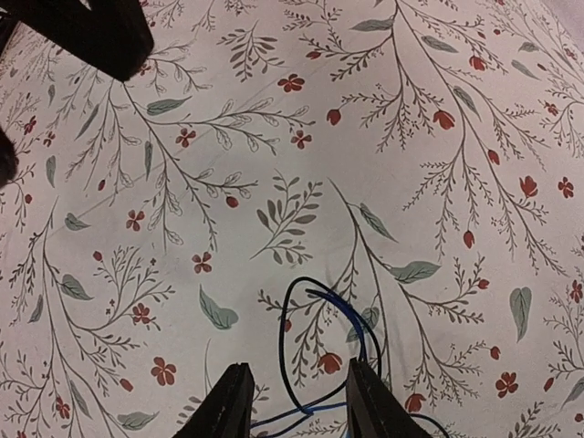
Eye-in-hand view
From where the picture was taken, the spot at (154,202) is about 180mm away.
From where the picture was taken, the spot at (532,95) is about 186mm away.
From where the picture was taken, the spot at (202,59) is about 210mm away.
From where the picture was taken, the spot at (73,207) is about 184mm away.
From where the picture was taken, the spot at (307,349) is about 151mm away.
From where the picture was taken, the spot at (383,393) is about 71mm away.
